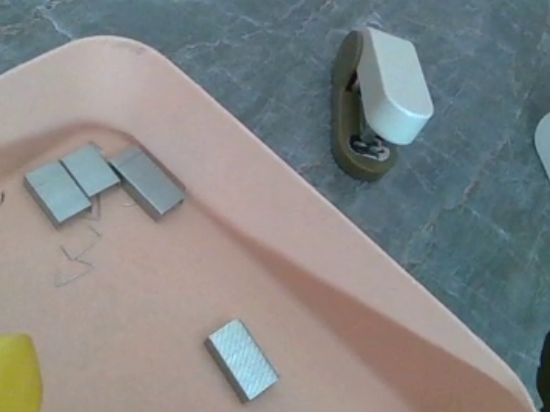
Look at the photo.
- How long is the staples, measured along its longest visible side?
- ~2.3 centimetres
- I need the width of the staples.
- ~1.2 centimetres
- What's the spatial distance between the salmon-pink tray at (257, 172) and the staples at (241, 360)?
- ~5.8 centimetres
